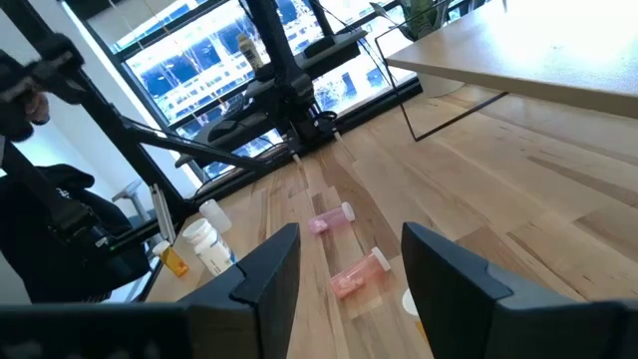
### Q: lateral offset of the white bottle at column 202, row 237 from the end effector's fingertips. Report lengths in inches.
7.1 to the left

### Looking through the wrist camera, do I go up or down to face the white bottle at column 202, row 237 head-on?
down

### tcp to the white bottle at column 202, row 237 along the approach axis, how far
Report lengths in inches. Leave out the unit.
11.4

